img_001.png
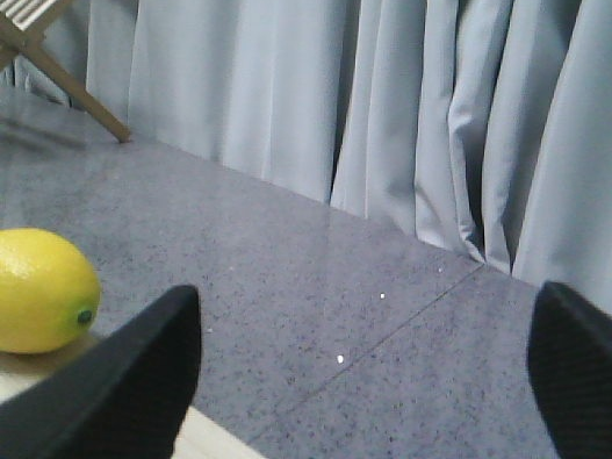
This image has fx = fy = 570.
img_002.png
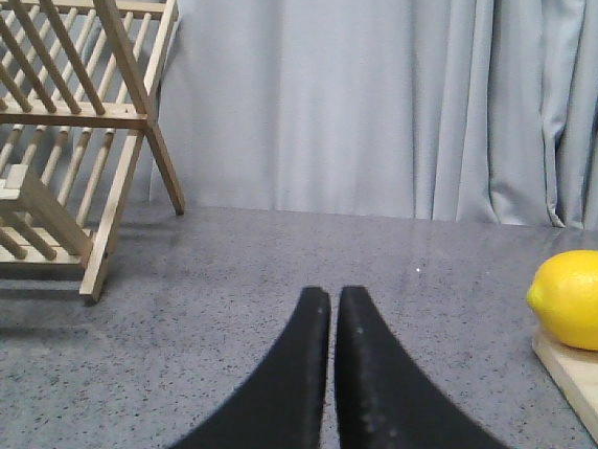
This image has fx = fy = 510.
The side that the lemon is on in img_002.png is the right.
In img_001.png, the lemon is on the left.
